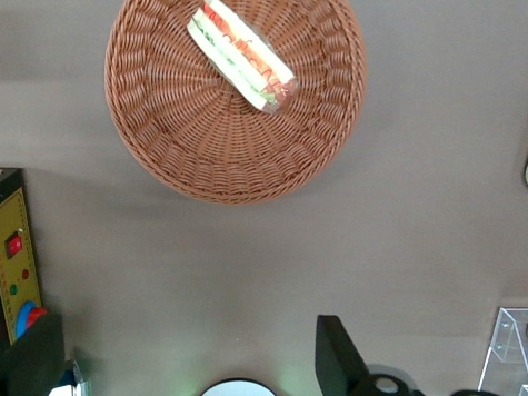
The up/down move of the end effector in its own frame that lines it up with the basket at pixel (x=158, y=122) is 6.4 cm up.
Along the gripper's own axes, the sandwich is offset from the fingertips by 3.1 cm to the right, 13.7 cm up and 29.6 cm forward.
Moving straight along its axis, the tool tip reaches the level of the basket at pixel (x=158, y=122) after 39.7 cm.
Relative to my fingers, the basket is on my left.
